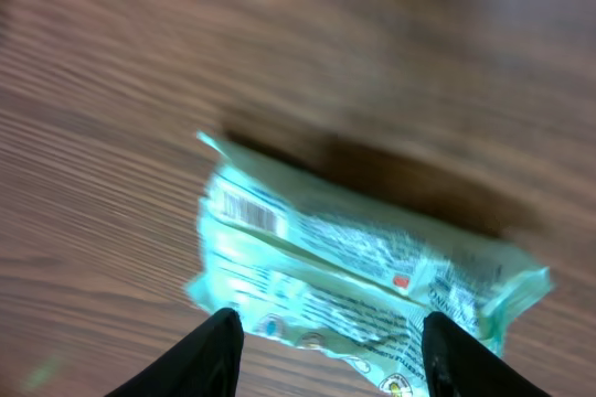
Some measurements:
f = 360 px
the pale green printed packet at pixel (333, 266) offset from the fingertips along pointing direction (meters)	0.034
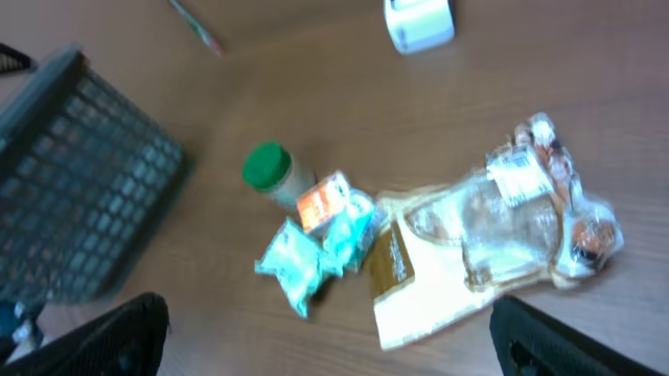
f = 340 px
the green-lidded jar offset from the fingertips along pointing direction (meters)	0.318
